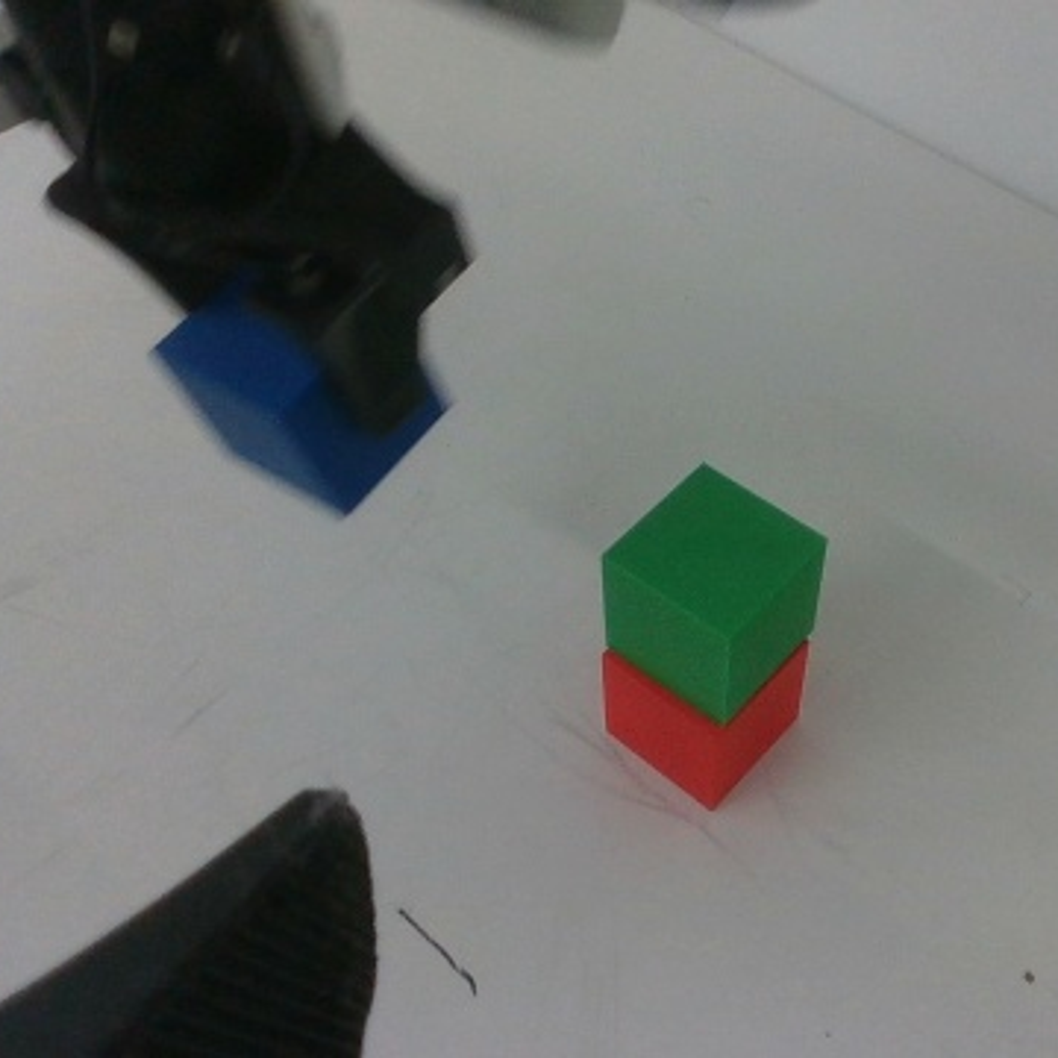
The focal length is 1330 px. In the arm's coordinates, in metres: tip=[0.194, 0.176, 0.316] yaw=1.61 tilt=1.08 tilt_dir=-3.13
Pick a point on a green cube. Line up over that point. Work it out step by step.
Green cube: pixel (718, 562)
Going straight down, the gripper lands: below the picture
Gap right in the picture ≈ 0.004 m
Gap up in the picture ≈ 0.203 m
Picture right, in the arm's axes = (cos(yaw), sin(yaw)) = (cos(1.61), sin(1.61)) = (-0.039, 0.999)
Picture up, in the arm's axes = (-sin(yaw), cos(yaw)) = (-0.999, -0.039)
Move = gap right × picture right + gap up × picture up = 0.004 × (-0.039, 0.999) + 0.203 × (-0.999, -0.039) = (-0.203, -0.004) m
Target = tip + move = (0.194, 0.176) + (-0.203, -0.004) = (-0.009, 0.172) m
Distance to move = √((-0.203)² + (-0.004)²) = 0.203 m
Lined up before the move (within 0.02 m)? 0.203 ≥ 0.02, so no
